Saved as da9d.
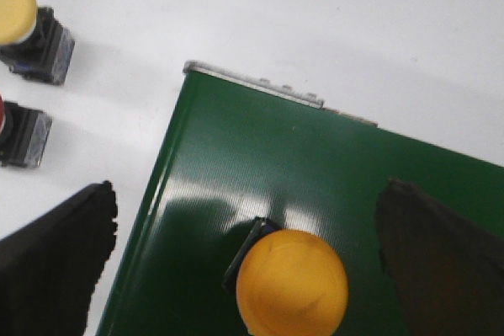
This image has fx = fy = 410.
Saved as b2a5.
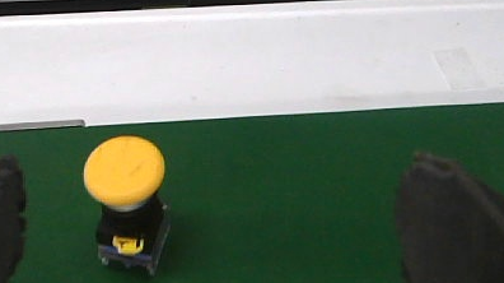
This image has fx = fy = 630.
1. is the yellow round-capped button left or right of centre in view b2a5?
left
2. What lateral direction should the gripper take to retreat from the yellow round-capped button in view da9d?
right
